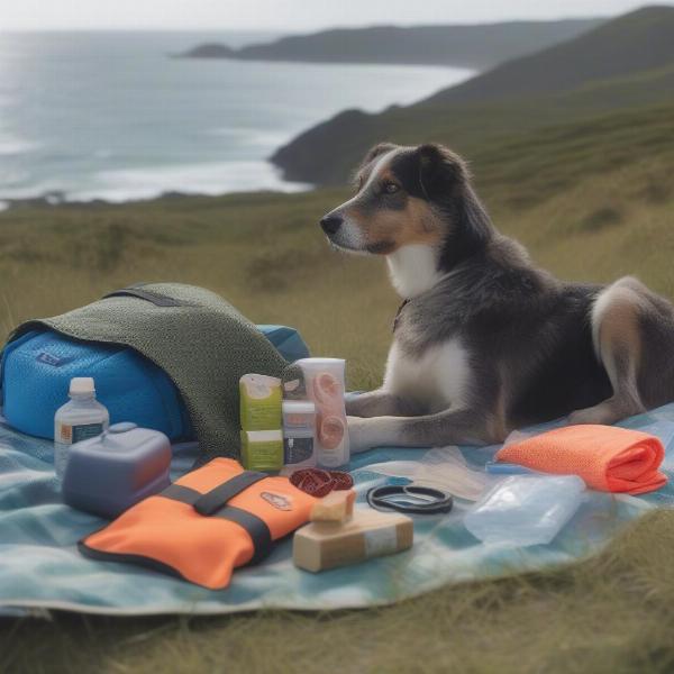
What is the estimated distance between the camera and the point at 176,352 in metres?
4.35

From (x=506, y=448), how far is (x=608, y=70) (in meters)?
17.6

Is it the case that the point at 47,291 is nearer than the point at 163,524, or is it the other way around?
the point at 163,524

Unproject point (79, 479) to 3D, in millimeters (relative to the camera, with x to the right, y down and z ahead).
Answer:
(-900, 496, 3479)

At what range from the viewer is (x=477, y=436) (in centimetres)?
432

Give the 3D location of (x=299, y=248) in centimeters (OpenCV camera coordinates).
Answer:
(-41, -96, 1083)

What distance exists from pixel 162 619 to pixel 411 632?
0.72 metres

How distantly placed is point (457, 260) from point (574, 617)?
2090 millimetres

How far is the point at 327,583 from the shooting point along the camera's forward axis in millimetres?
3020

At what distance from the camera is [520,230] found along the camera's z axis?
10898 mm

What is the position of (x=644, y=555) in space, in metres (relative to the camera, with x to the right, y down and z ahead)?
(0.96, 0.68, 3.10)

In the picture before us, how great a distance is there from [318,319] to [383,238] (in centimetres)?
348

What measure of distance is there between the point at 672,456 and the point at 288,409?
1633mm

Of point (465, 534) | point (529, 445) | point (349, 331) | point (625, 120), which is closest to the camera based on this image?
point (465, 534)

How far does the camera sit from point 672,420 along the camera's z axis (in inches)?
180

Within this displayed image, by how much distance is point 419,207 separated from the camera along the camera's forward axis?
4.43m

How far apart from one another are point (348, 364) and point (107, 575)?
3.31 m

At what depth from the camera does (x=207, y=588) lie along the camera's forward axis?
2967mm

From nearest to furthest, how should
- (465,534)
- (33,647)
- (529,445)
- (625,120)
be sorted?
1. (33,647)
2. (465,534)
3. (529,445)
4. (625,120)

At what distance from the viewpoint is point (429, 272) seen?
4598 mm

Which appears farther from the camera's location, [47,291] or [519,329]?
[47,291]

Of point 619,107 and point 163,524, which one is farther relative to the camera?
point 619,107

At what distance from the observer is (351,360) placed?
6320 mm
